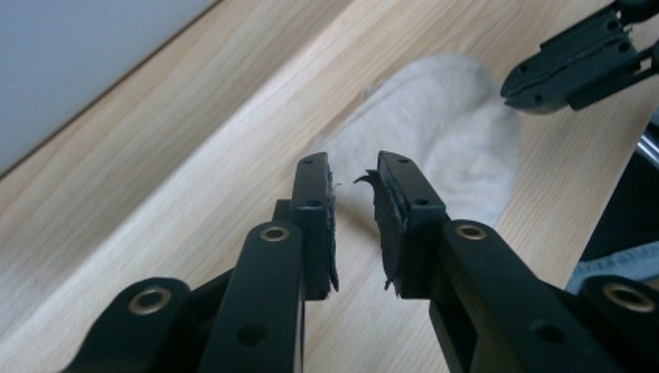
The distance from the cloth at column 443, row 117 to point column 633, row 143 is 13 centimetres.
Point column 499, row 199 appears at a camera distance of 15 centimetres.
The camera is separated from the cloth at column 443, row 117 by 16 centimetres.
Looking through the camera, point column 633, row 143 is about 19 centimetres away.
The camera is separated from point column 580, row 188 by 18 centimetres.
